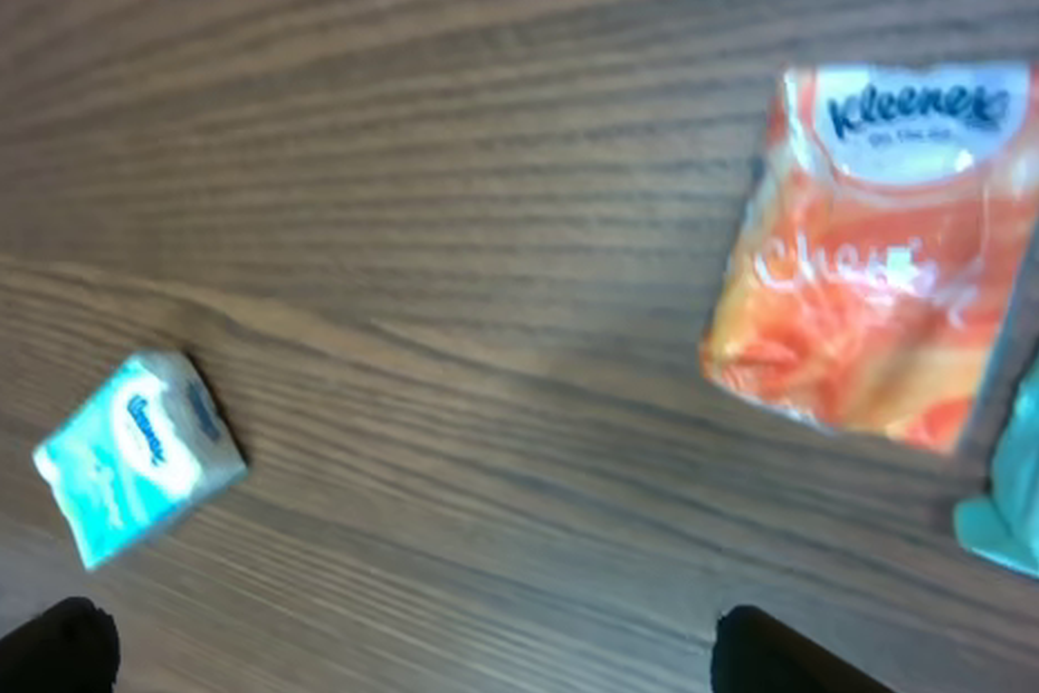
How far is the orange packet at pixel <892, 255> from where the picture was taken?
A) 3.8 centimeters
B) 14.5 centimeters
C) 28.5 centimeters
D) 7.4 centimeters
B) 14.5 centimeters
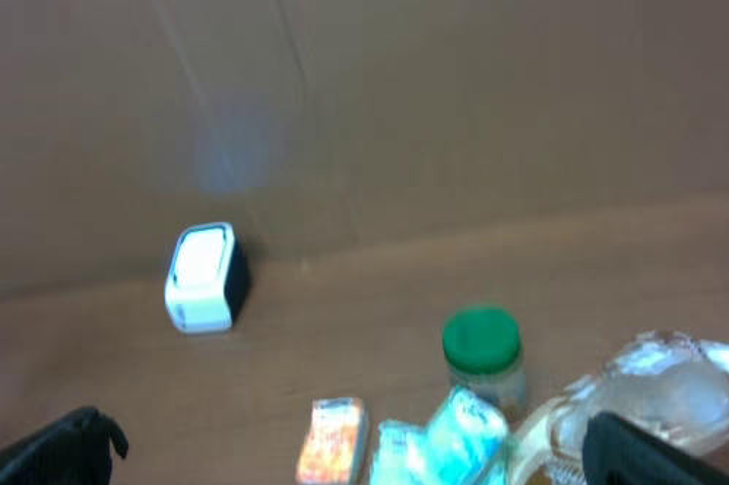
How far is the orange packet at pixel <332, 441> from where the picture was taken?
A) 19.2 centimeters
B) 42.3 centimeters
B) 42.3 centimeters
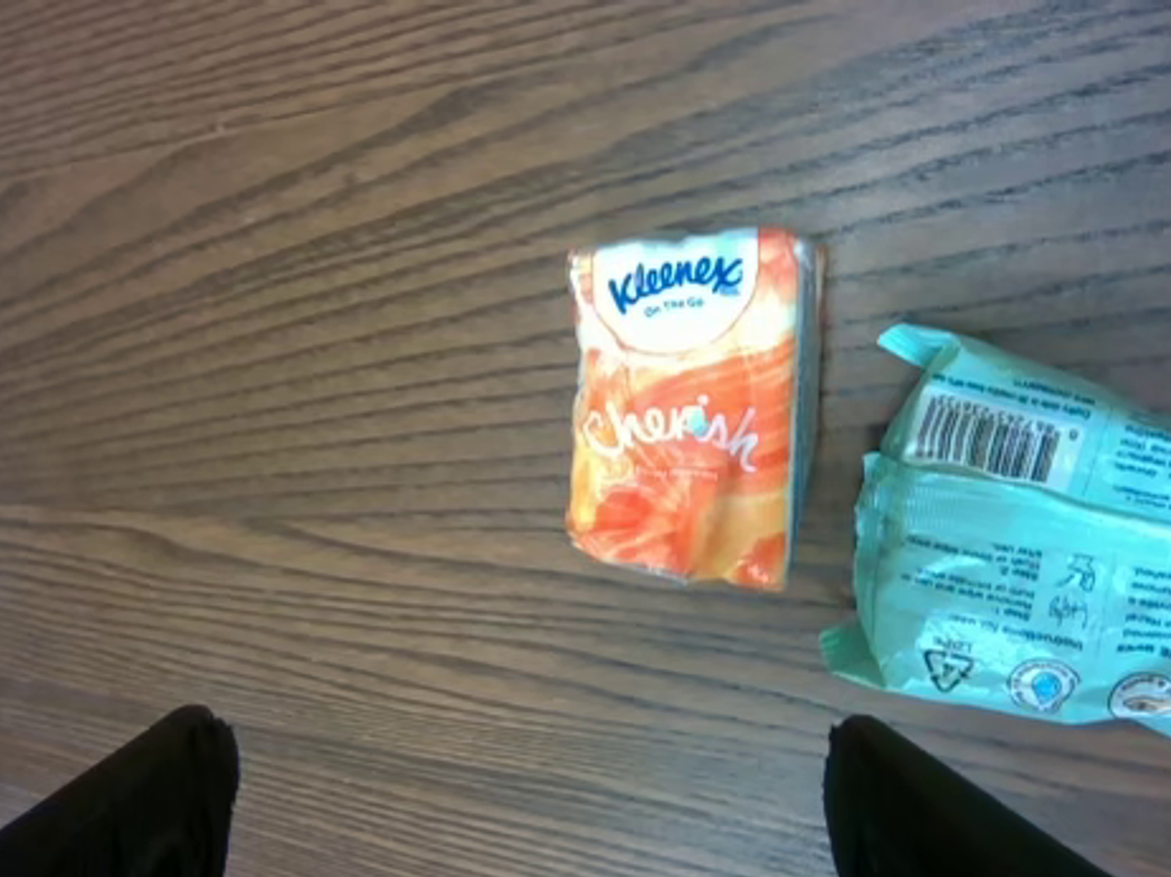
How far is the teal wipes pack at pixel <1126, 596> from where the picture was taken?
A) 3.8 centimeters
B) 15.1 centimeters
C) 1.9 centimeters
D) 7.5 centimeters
B) 15.1 centimeters
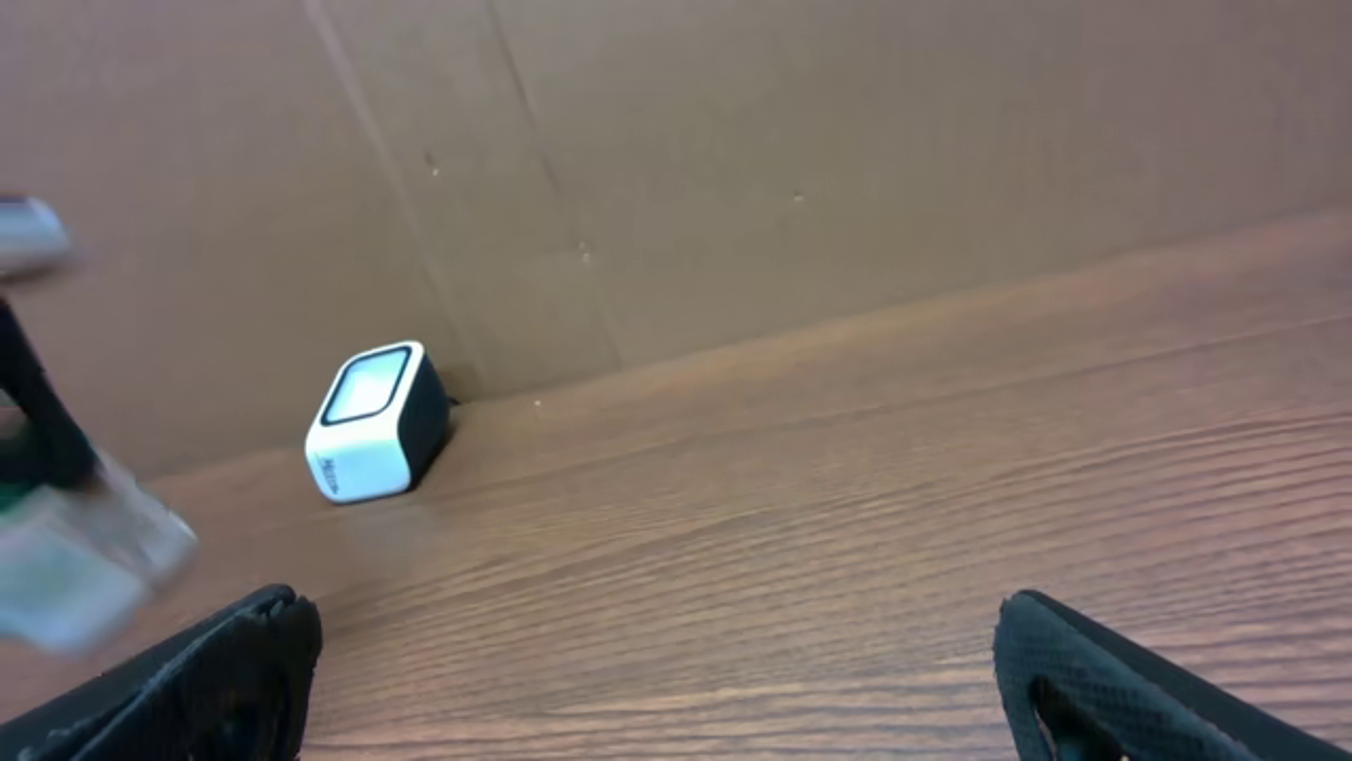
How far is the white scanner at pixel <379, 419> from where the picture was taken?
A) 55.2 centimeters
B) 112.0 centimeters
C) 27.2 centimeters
A) 55.2 centimeters
